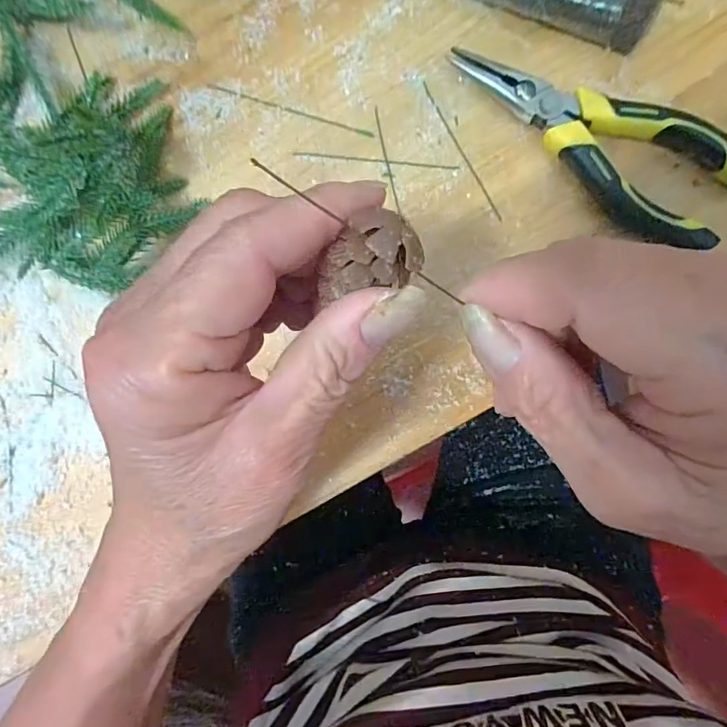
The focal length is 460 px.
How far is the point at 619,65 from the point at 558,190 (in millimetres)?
76

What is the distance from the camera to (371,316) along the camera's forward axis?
11.7cm

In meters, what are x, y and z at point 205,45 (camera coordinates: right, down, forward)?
(-0.092, -0.185, 0.269)

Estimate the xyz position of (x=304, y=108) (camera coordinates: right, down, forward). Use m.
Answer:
(-0.033, -0.143, 0.260)

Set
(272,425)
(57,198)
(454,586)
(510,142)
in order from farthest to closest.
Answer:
(454,586)
(510,142)
(57,198)
(272,425)

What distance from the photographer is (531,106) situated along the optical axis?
23.7cm

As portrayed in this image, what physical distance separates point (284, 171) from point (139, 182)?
76 mm

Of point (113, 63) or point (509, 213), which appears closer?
point (509, 213)

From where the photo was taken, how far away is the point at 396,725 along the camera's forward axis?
21.4 cm

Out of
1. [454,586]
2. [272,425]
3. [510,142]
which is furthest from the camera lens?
[454,586]

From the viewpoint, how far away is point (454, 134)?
0.252 metres

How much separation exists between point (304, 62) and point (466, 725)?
1.132 ft

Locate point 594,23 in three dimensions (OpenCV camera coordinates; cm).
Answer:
(11.6, -17.2, 23.3)

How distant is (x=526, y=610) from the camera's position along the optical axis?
293 millimetres

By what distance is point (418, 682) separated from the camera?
23.7 centimetres

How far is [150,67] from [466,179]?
19.5 cm

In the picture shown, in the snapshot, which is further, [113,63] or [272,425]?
[113,63]

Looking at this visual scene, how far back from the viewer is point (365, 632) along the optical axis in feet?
0.971

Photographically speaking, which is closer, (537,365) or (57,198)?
(537,365)

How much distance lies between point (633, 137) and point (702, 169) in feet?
0.122

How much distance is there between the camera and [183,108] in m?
0.266

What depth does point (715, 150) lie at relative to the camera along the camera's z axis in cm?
22.4

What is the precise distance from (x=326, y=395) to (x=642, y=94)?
0.248 meters
